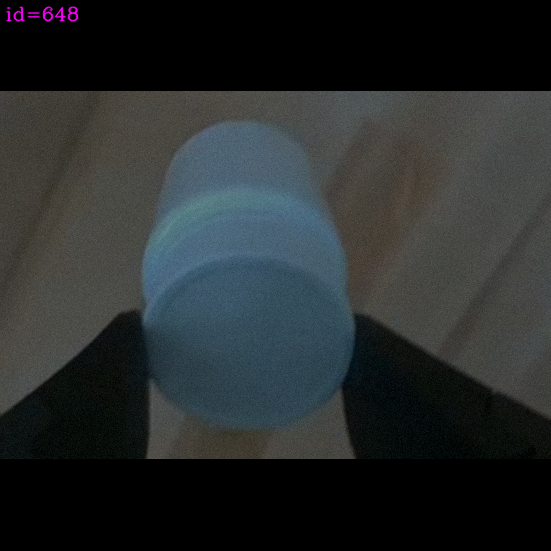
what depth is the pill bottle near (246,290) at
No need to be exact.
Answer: 0.09 metres
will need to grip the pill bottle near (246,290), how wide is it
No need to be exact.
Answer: 0.03 metres
